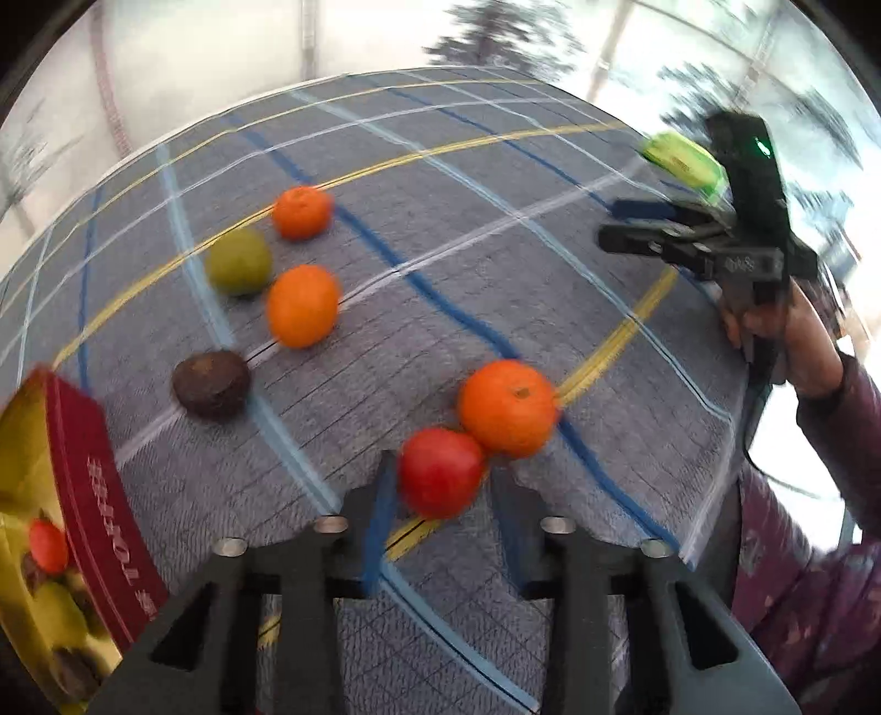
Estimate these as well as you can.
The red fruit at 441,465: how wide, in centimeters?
Roughly 2.9 centimeters.
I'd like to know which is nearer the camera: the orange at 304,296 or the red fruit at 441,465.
The closer one is the red fruit.
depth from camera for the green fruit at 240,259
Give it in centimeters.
Around 14.1 centimeters.
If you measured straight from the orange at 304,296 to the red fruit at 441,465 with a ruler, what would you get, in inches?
Straight line: 3.5 inches.
